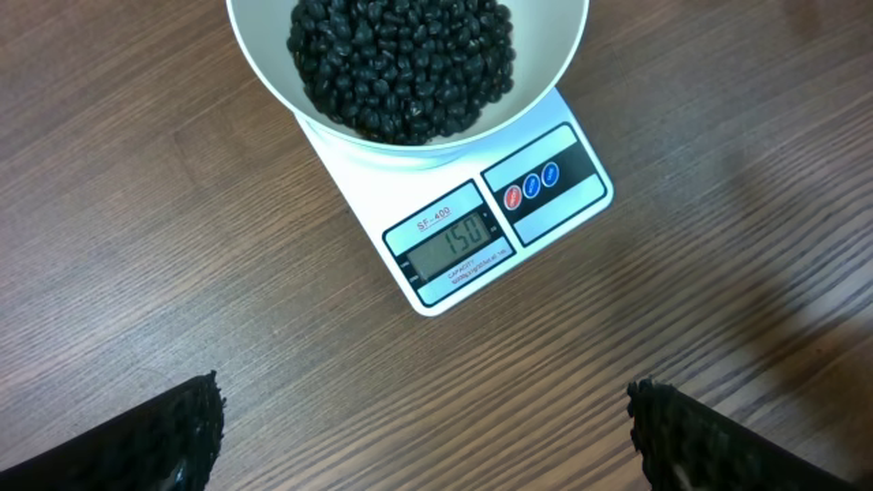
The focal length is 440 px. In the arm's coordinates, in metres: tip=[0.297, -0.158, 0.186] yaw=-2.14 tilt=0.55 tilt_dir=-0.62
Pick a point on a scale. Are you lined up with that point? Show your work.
Scale: pixel (547, 205)
Where the gripper would land: (427, 326)
Gap right in the picture ≈ 0.077 m
Gap up in the picture ≈ 0.079 m
Picture right, in the arm's axes = (cos(yaw), sin(yaw)) = (cos(-2.14), sin(-2.14)) = (-0.539, -0.842)
Picture up, in the arm's axes = (-sin(yaw), cos(yaw)) = (0.842, -0.539)
Move = gap right × picture right + gap up × picture up = 0.077 × (-0.539, -0.842) + 0.079 × (0.842, -0.539) = (0.025, -0.107) m
Target = tip + move = (0.297, -0.158) + (0.025, -0.107) = (0.322, -0.265) m
Length of the move = √(0.025² + (-0.107)²) = 0.110 m
Lined up (within 0.02 m)? 0.110 ≥ 0.02, so no
